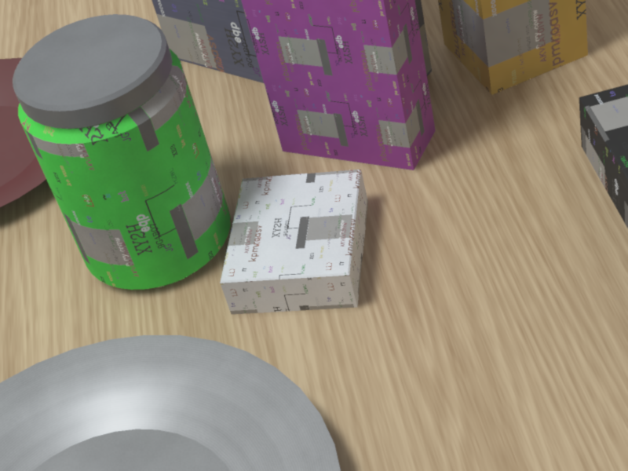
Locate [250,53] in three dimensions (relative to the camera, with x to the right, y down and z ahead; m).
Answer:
(-0.042, -0.119, 0.790)

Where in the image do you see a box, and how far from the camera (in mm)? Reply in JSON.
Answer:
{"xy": [296, 243], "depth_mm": 647}

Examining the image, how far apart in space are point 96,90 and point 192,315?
13.8 centimetres

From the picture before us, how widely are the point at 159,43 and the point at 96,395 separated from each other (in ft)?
0.598

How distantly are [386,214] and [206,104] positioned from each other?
176mm

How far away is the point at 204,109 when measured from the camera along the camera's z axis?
79.6 centimetres

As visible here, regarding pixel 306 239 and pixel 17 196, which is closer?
pixel 306 239

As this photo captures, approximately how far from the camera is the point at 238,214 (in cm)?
67.3

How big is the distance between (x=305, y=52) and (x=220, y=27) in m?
0.128

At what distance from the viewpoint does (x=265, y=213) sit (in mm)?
669

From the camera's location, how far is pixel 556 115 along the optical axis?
72.3cm

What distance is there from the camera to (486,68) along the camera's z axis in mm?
738

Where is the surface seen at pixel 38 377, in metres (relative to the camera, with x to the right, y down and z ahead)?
(-0.142, 0.073, 0.623)

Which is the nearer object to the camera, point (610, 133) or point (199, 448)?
point (199, 448)

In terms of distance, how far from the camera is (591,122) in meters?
0.660

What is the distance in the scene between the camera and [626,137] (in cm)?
64.0

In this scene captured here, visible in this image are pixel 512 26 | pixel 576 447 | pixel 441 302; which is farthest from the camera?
pixel 512 26

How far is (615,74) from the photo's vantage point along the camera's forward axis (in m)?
0.740
